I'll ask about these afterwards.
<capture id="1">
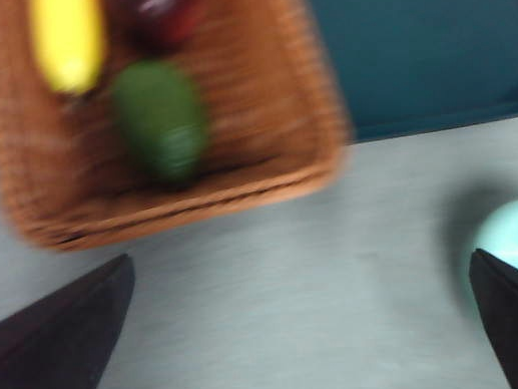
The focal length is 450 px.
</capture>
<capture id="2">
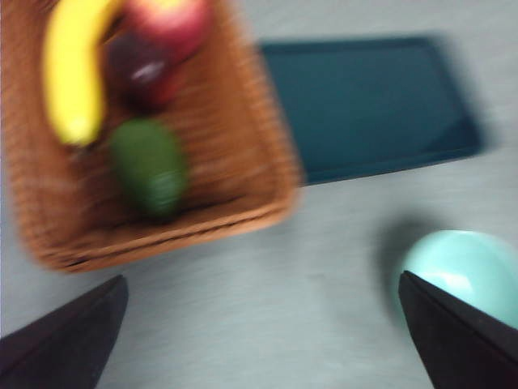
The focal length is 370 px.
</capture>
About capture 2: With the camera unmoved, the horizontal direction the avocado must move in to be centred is right.
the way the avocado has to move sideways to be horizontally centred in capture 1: right.
